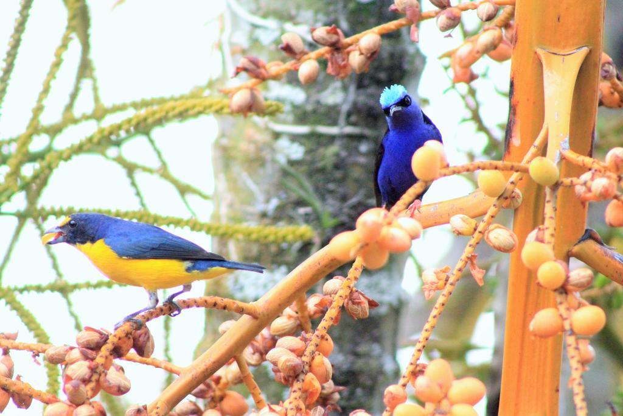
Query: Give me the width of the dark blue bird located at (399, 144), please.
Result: 3.3 cm.
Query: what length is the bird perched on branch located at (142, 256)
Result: 10.8 cm.
